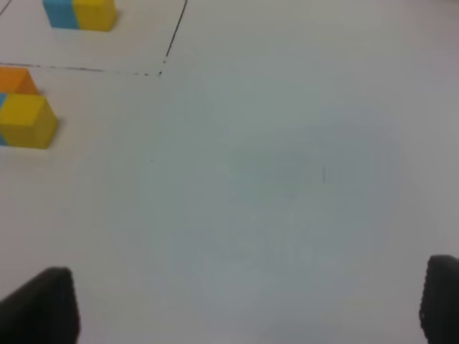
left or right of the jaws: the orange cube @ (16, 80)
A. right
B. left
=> B
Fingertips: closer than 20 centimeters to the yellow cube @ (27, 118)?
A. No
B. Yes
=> A
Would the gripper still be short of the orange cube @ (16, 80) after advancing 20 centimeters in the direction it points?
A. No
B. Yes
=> B
